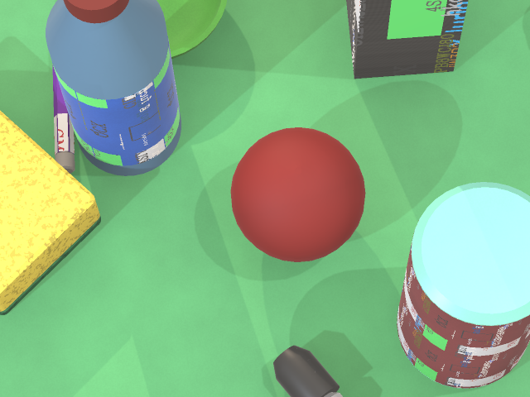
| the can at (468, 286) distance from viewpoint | 74 cm |
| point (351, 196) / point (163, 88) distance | 10 cm |
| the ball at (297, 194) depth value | 82 cm |
